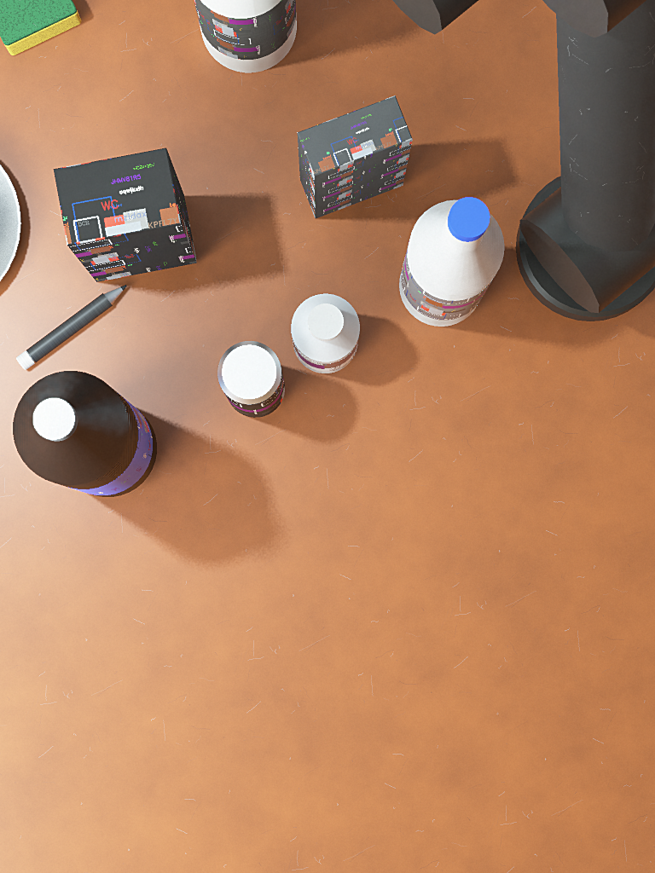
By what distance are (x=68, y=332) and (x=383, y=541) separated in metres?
0.340

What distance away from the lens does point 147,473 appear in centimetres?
151.7

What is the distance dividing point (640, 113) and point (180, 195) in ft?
1.519

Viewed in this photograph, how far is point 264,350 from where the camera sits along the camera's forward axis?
1.404 m

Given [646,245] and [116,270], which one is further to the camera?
[116,270]

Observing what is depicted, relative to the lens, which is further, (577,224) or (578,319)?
(578,319)

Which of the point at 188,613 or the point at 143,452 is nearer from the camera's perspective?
the point at 143,452

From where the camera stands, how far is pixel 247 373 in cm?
140.2

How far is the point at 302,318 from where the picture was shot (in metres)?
1.440

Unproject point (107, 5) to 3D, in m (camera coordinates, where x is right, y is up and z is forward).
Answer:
(-0.202, 0.397, 1.563)

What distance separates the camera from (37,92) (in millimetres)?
1556

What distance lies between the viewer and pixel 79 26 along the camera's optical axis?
1.561 m

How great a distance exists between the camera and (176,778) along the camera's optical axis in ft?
4.953

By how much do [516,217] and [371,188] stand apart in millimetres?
140

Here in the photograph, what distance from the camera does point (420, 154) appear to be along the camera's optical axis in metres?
1.553

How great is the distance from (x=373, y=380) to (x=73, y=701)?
0.393 m

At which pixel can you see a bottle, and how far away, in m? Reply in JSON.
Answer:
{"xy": [450, 261], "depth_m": 1.317}

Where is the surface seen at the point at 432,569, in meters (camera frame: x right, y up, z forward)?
(0.094, -0.120, 1.524)
